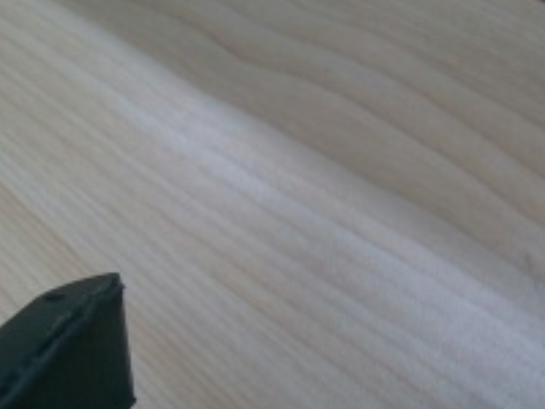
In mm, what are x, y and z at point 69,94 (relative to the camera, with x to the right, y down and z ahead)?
(-54, -29, 170)

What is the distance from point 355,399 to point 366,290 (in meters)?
0.025

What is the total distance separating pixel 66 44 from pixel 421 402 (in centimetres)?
13.9

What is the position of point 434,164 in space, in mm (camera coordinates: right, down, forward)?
(42, -10, 149)

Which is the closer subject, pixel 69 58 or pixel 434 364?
pixel 434 364

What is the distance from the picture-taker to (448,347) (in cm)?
12.3

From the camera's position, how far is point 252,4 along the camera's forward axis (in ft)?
0.610

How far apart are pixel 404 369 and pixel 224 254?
0.049 m

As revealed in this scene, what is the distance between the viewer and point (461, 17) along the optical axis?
178mm

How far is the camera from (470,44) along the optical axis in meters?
0.172

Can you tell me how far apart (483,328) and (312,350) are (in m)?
0.038

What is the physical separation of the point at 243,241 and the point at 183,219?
0.016 meters

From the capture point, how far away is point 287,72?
0.557 ft

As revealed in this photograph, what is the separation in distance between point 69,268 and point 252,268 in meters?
0.042

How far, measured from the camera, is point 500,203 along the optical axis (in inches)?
5.58

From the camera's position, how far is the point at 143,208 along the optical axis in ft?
0.484

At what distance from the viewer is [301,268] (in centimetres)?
13.6

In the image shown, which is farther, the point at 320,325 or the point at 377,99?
the point at 377,99

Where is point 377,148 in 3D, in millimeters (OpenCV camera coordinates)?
(28, -14, 153)

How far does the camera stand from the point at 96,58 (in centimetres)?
17.7
